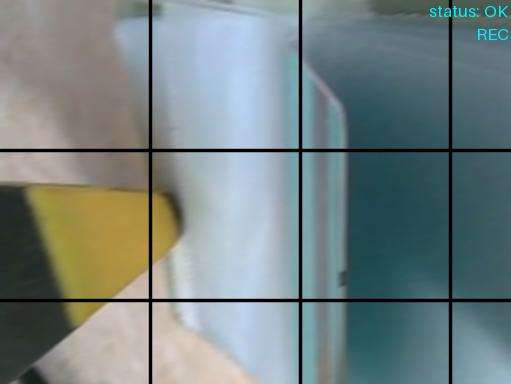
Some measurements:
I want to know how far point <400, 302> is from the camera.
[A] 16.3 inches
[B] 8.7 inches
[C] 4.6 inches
C

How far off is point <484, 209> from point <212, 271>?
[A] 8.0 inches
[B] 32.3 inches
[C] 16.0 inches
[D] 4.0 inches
D

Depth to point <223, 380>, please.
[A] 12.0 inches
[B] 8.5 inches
B

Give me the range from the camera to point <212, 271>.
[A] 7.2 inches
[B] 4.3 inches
A

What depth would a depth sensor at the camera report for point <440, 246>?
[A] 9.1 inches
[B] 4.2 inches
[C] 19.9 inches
B

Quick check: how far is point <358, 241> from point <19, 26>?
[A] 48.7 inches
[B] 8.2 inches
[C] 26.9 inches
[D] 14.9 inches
B

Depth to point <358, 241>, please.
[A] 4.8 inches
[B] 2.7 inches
A

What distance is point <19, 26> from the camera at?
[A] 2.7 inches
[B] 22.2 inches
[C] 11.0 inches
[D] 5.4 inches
C

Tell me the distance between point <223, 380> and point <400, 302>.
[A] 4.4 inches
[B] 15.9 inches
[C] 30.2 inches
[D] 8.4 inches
A

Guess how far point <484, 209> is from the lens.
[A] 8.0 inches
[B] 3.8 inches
B

